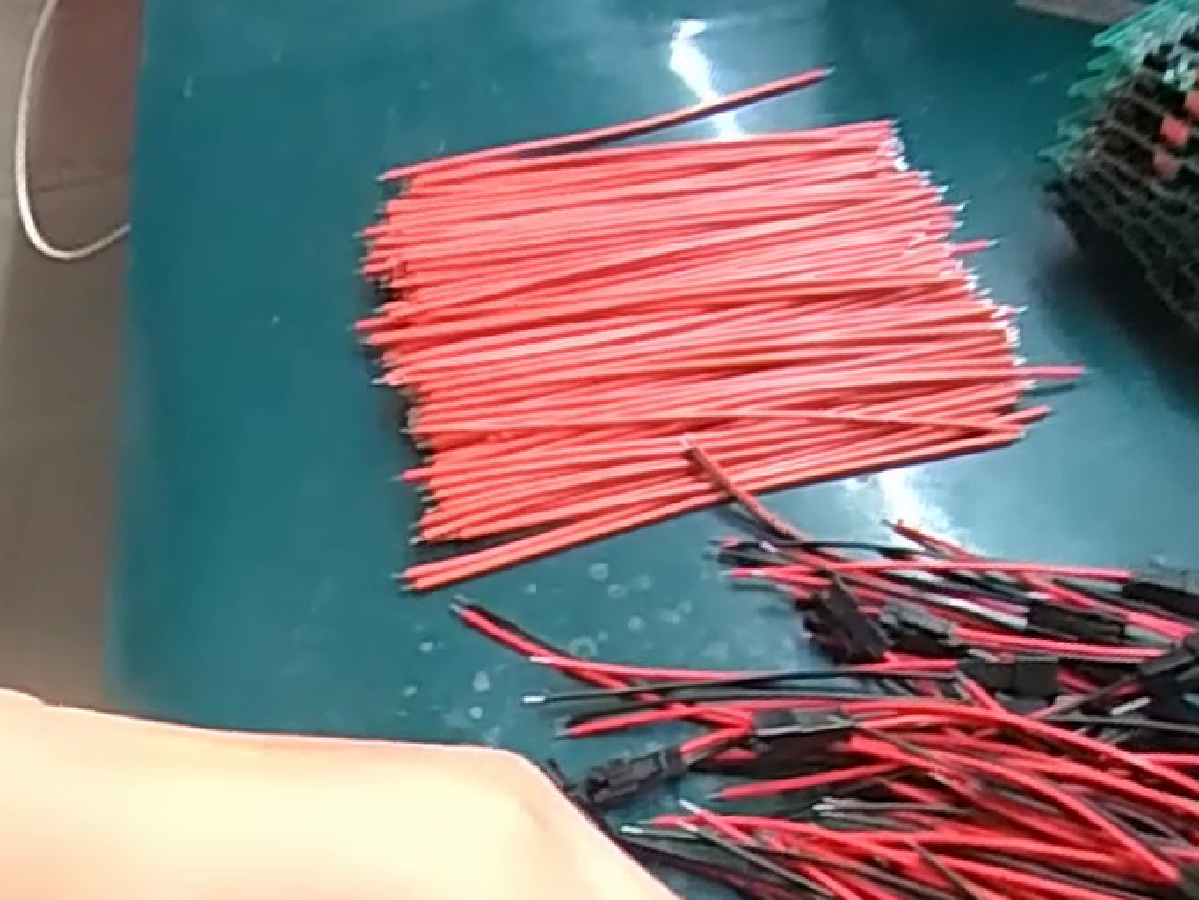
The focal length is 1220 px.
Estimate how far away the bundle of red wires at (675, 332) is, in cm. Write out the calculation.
Edge pixels: (415, 531), (1079, 367)
Real span ~ 17.6 cm
Span in the image = sqrt((1079 - 415)**2 + (531 - 367)**2) = 684 px
Distance = focal length * real span / span in the image = 1220 * 17.6 / 684 = 31.4 cm
